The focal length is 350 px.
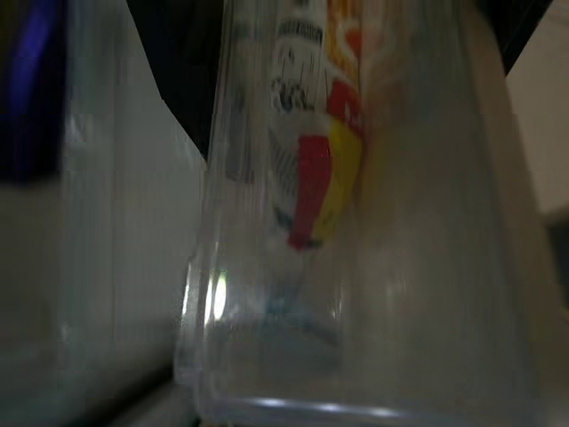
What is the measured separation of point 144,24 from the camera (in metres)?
0.061

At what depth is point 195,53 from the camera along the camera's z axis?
6.5cm

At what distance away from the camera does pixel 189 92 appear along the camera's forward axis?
67 millimetres

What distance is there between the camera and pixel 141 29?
0.202 feet

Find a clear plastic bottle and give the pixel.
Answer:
(356, 223)

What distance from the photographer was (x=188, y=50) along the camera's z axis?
6.4 centimetres

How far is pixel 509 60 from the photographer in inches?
2.84
